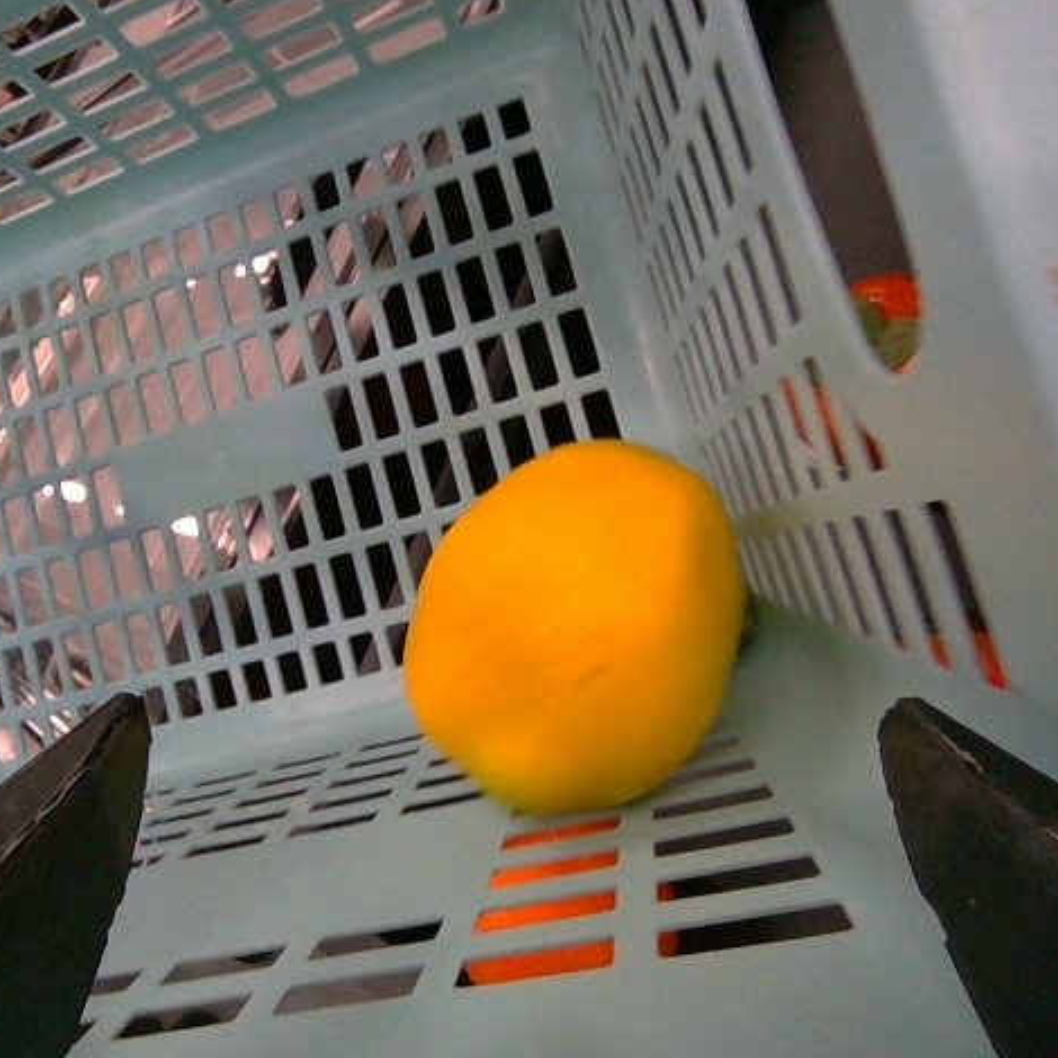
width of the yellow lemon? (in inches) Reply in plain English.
The yellow lemon is roughly 3.2 in across.
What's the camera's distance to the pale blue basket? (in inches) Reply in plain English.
Measured from the camera, the pale blue basket is 12.7 in away.
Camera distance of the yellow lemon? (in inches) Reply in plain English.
The yellow lemon sits 7.1 in from the camera.
